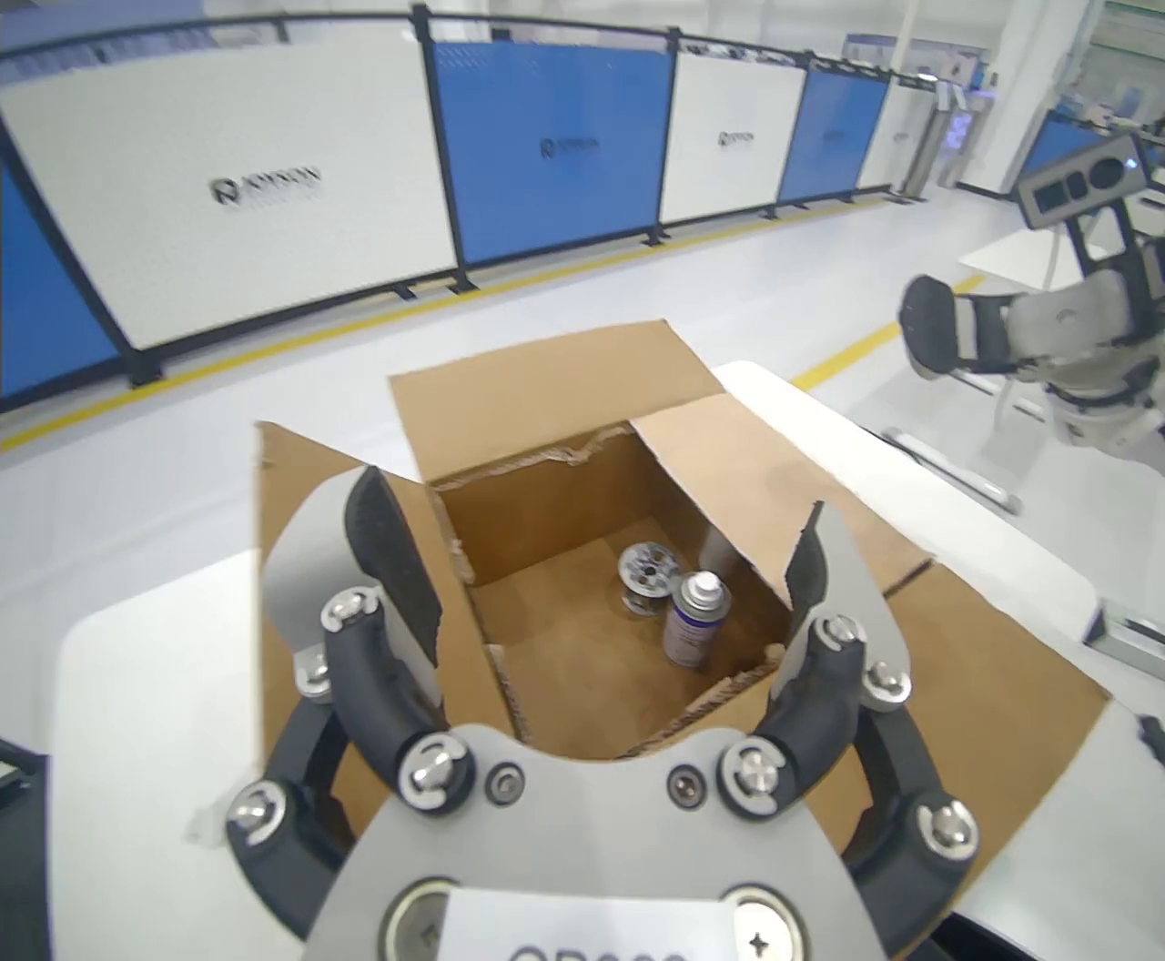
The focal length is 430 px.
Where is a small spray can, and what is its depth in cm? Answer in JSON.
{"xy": [694, 619], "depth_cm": 33.1}
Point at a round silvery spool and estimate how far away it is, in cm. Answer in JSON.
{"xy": [646, 574], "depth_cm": 40.2}
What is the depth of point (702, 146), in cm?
270.5
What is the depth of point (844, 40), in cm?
420.4
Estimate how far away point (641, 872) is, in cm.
5.0
